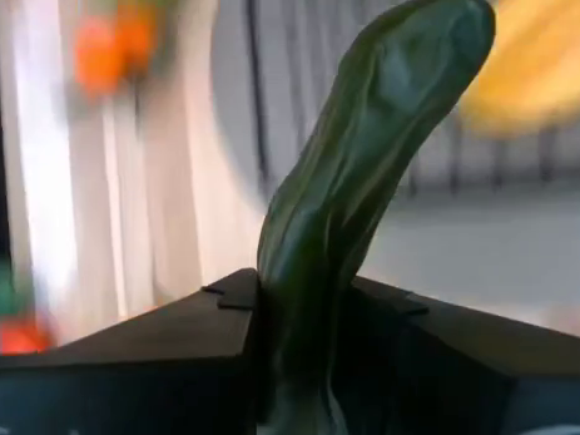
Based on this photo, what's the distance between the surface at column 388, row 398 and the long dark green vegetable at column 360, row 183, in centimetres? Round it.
Approximately 4 centimetres.
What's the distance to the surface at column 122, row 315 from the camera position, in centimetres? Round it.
Approximately 36 centimetres.
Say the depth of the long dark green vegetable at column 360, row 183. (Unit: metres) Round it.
Approximately 0.09 metres.
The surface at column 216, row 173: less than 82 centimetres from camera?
Yes.
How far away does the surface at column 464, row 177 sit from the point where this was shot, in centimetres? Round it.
Approximately 27 centimetres.
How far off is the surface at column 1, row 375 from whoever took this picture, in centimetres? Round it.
Approximately 4 centimetres.
